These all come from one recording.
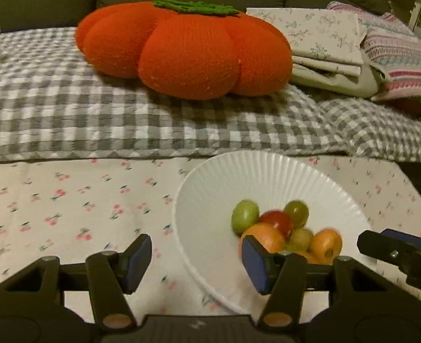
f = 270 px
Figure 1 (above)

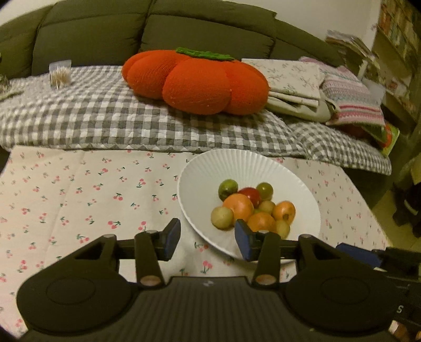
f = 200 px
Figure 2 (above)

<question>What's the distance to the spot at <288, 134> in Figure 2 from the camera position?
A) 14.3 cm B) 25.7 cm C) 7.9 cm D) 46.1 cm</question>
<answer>D</answer>
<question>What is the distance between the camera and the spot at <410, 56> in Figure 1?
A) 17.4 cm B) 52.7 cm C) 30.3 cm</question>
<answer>B</answer>
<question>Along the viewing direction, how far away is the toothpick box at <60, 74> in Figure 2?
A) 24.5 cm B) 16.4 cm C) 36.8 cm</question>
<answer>C</answer>
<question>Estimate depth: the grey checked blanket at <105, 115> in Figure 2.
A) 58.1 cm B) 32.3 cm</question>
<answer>B</answer>
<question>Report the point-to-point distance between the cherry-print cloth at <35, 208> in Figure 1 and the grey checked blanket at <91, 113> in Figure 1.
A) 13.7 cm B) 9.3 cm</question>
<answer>A</answer>
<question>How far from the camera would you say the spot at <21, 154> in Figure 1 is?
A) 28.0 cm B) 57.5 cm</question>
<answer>A</answer>
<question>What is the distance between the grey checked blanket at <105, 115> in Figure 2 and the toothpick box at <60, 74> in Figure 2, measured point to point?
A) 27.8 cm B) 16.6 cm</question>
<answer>A</answer>
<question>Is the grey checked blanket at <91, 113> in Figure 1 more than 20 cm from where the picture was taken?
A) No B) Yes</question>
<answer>B</answer>
